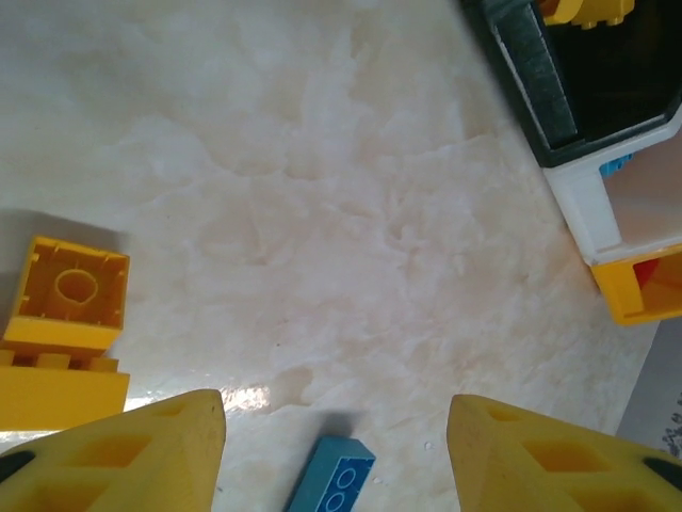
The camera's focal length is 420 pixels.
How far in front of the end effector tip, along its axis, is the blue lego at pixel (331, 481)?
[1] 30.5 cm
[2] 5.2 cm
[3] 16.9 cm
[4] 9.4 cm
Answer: 4
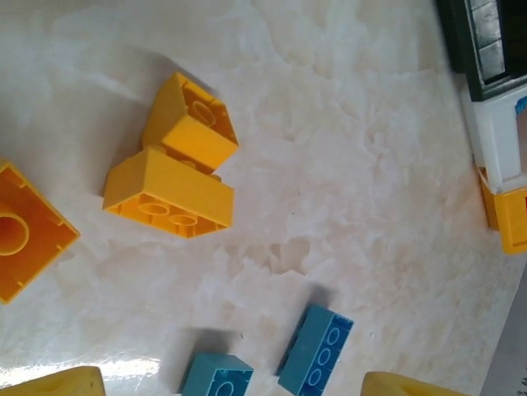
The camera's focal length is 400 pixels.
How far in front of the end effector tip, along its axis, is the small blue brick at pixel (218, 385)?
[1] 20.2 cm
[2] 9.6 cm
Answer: 2
